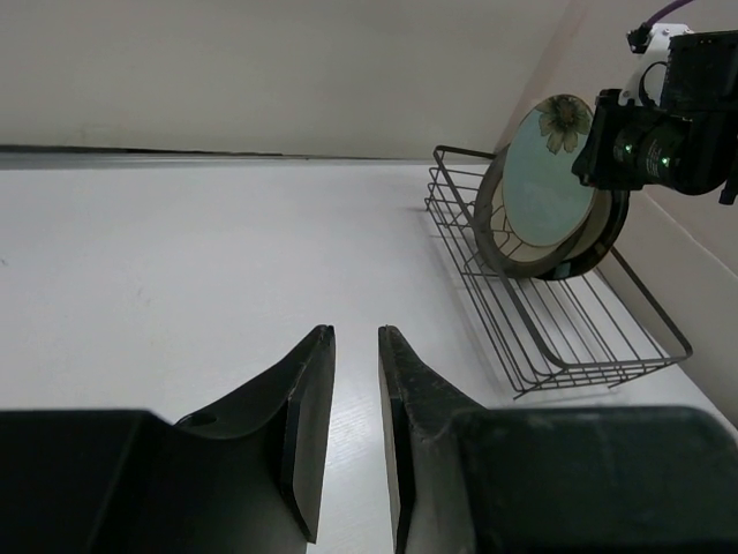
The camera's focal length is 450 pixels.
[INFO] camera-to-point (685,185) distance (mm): 369
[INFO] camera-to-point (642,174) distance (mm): 403
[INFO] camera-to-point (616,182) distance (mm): 471
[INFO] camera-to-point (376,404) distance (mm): 496
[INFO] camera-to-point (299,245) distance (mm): 621
